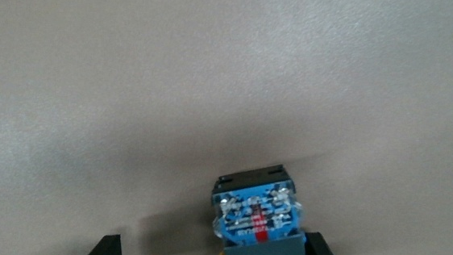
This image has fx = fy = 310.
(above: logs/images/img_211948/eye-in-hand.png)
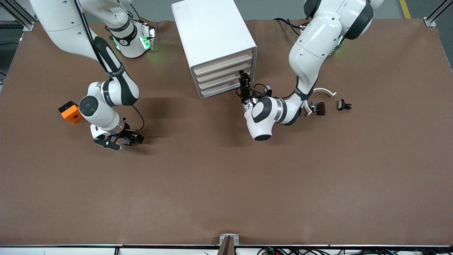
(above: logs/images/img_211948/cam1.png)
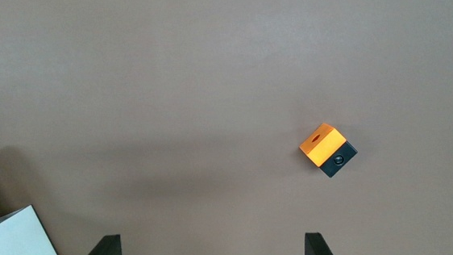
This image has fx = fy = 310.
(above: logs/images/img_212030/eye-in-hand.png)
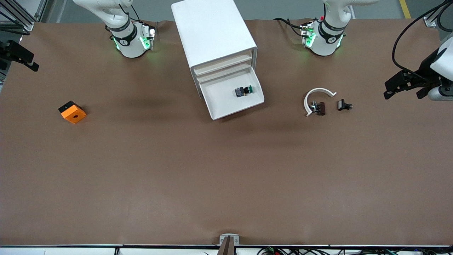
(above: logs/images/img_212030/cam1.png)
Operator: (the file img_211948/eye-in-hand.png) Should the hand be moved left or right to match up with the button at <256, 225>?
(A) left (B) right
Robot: B
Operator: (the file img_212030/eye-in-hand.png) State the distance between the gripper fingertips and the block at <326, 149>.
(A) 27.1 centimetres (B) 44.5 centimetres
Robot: B
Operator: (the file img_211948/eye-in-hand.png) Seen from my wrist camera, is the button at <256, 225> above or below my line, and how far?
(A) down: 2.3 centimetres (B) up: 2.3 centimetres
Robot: B
